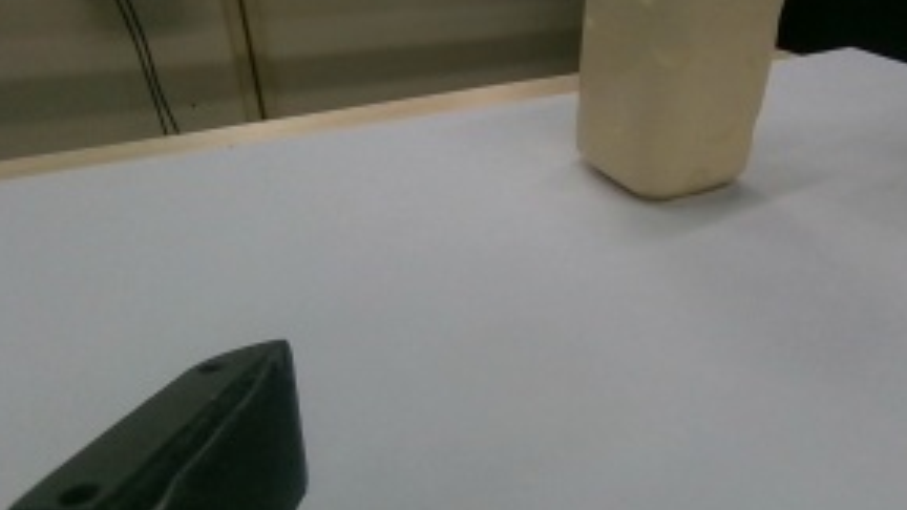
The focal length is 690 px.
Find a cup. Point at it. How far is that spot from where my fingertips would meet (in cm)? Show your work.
Where the fingertips would meet: at (610, 366), depth ≈ 11.4 cm
Cup: at (678, 73), depth ≈ 32.6 cm
Ahead = object depth - fingertip depth = 32.6 - 11.4 = 21.2 cm
Right of the fingertips ≈ 5.1 cm
Down from the fingertips ≈ -12.6 cm
Distance = √(ahead² + right² + down²) = √(21.2² + 5.1² + (-12.6)²) = 25.2 cm
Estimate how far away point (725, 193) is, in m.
0.388
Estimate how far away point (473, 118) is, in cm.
46.4
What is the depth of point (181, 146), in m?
0.456
